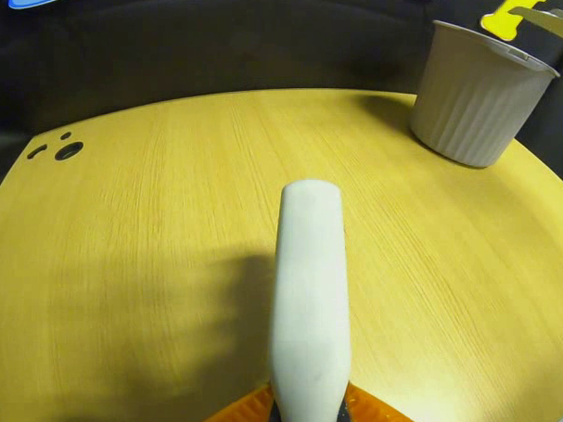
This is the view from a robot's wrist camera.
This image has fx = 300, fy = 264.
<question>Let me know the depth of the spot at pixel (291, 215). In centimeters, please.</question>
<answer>14.6</answer>
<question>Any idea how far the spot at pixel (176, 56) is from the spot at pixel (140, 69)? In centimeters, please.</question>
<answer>5.7</answer>
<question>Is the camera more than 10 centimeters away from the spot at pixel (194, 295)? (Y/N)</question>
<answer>Y</answer>
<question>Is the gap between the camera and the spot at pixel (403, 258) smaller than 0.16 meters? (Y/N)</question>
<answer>N</answer>
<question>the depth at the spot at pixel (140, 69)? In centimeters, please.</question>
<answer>35.9</answer>
